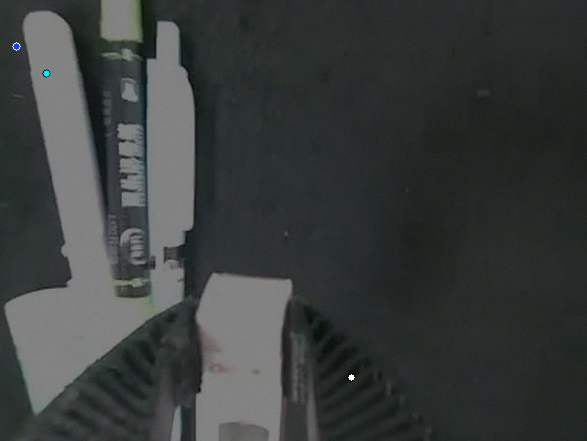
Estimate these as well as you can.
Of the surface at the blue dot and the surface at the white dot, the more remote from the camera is the surface at the blue dot.
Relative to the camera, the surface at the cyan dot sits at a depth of 18 centimeters.
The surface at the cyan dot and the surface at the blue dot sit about 2 centimeters from each other.
